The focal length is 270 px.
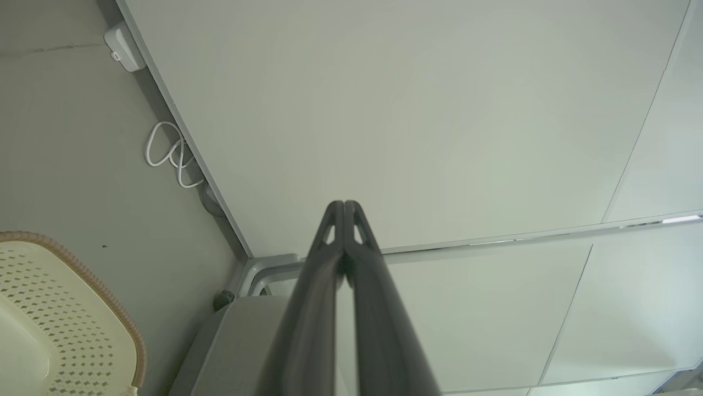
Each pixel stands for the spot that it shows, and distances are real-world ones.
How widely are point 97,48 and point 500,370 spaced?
75.18 inches

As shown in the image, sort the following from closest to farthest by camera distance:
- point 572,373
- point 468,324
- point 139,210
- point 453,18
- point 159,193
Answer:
point 453,18
point 139,210
point 159,193
point 468,324
point 572,373

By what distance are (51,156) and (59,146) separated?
24 millimetres

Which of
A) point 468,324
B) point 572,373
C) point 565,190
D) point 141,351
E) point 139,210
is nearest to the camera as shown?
point 141,351

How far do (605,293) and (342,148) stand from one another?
1.124m

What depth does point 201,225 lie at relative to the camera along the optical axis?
31.96 inches

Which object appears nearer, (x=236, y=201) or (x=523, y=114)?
(x=523, y=114)

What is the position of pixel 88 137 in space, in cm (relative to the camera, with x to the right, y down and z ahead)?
(-51.5, -10.2, 50.8)

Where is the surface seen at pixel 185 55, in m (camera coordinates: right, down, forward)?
(-0.371, -0.300, 0.595)

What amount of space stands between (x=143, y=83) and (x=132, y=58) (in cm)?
7.1

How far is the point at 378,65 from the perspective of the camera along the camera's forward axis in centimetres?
60.3

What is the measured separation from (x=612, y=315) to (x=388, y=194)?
110.2 cm

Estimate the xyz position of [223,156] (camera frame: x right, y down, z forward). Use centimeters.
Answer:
(-34.9, -8.9, 73.3)

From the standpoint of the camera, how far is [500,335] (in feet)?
3.739

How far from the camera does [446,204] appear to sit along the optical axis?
2.649ft

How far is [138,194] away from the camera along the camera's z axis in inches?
23.86

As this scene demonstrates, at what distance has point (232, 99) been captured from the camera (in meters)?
0.649

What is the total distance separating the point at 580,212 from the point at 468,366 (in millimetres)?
931

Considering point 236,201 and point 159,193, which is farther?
point 236,201

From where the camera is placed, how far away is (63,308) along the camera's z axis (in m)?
0.358

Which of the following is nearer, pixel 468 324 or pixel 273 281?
pixel 273 281

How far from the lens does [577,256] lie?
0.881 metres

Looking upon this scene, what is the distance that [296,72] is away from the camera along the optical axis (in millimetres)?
614
